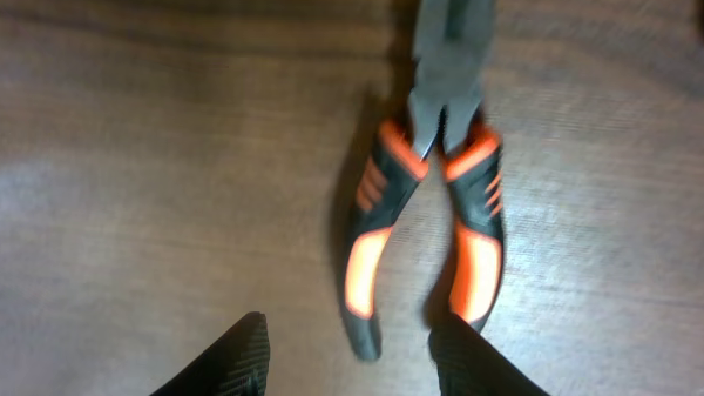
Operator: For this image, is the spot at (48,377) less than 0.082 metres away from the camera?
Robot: no
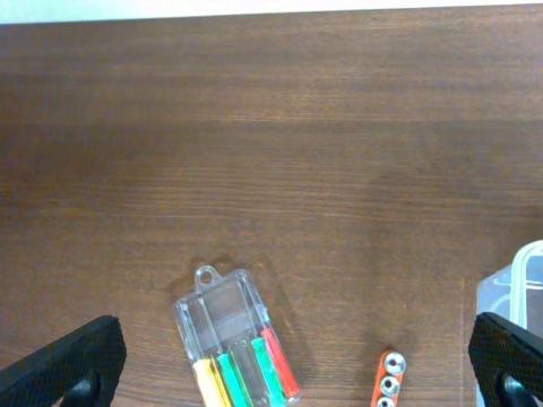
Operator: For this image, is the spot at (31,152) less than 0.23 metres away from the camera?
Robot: no
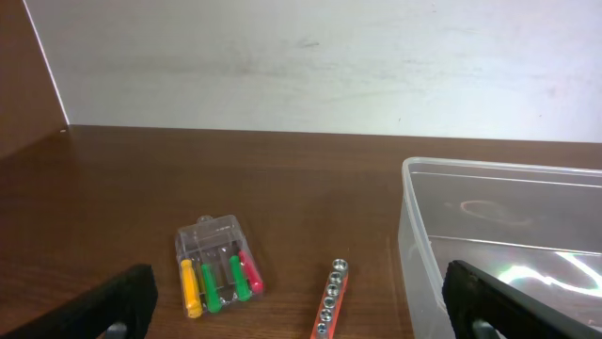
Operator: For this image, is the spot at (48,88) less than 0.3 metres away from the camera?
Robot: no
